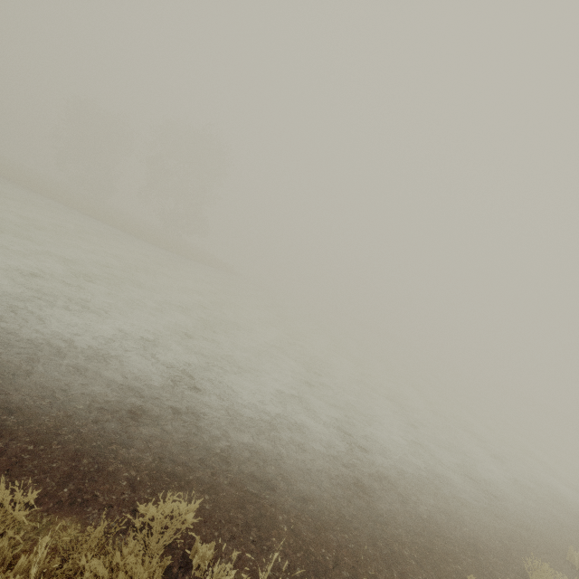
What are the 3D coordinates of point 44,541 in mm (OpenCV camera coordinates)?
(-2389, 2460, 2826)

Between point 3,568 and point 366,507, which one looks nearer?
point 3,568

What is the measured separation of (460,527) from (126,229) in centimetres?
3437

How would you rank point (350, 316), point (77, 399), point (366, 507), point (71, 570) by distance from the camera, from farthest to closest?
point (350, 316) > point (366, 507) > point (77, 399) > point (71, 570)

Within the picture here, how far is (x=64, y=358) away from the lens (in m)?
6.06

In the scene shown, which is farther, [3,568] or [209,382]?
[209,382]

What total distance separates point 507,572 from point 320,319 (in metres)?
30.6

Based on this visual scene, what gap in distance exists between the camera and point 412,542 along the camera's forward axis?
18.1ft

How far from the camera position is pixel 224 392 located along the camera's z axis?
7.84 meters

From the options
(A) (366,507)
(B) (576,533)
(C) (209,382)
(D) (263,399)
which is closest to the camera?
(A) (366,507)

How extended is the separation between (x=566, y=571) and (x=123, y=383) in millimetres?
11331

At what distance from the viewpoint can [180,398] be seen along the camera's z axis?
660 centimetres

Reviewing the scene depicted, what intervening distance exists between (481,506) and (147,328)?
11.4 metres

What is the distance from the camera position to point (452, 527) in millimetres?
6578

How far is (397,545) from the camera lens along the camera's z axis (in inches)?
207

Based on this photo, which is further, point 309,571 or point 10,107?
point 10,107

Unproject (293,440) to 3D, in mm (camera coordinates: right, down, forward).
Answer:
(100, 3693, 7098)

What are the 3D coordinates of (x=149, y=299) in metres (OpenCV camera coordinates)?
(-6.19, 0.46, 12.81)

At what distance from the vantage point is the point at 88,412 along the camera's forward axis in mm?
4926

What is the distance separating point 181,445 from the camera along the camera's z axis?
519 centimetres

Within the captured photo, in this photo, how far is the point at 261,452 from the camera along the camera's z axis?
238 inches

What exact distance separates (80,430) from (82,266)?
36.1ft
